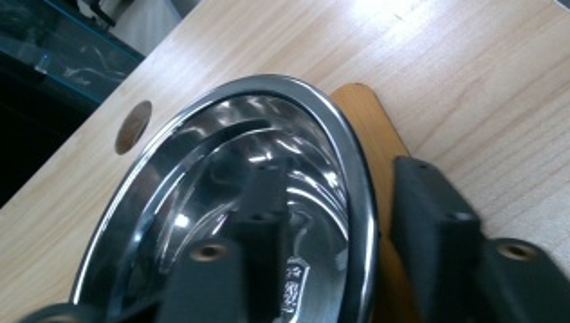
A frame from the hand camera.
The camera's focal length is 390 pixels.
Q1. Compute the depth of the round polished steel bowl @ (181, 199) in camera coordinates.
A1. roughly 195 mm

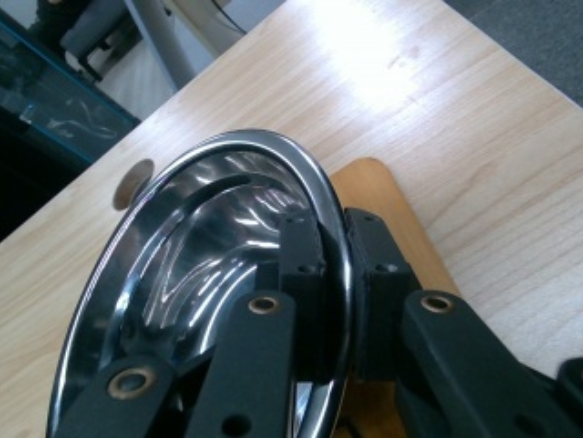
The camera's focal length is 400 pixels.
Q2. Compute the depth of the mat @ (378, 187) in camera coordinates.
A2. roughly 172 mm

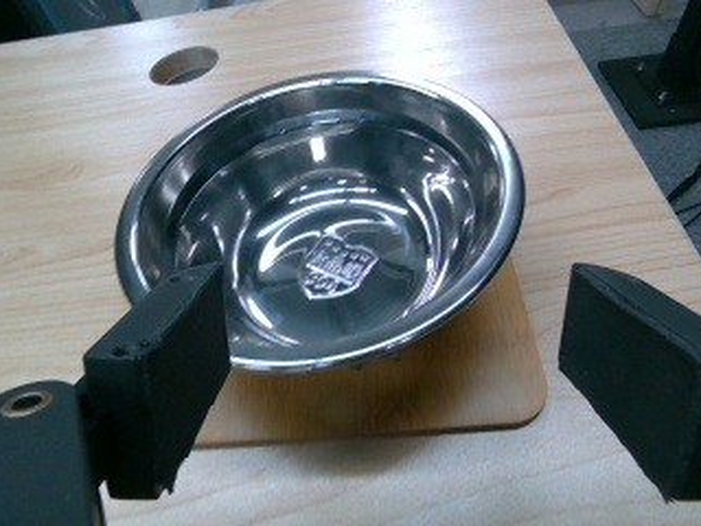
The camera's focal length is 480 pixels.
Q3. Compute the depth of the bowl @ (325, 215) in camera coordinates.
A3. roughly 204 mm

